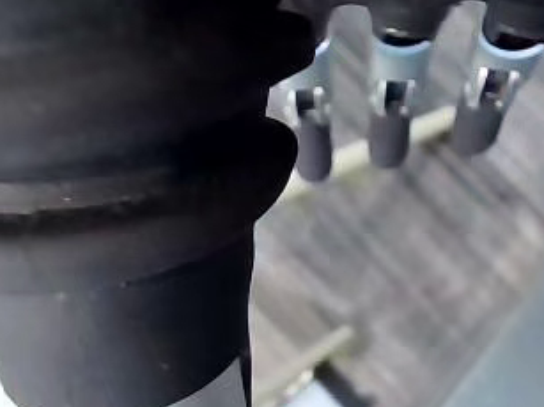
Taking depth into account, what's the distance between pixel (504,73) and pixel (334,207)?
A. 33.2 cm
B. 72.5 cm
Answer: B.
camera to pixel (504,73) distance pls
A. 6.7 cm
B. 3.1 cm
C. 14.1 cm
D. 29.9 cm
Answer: C.
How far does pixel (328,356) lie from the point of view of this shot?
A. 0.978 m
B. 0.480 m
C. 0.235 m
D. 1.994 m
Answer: A.
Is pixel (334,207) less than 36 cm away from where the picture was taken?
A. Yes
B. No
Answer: B.
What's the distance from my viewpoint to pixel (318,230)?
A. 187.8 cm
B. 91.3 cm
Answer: B.
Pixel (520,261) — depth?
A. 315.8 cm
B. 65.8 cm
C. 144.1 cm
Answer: B.
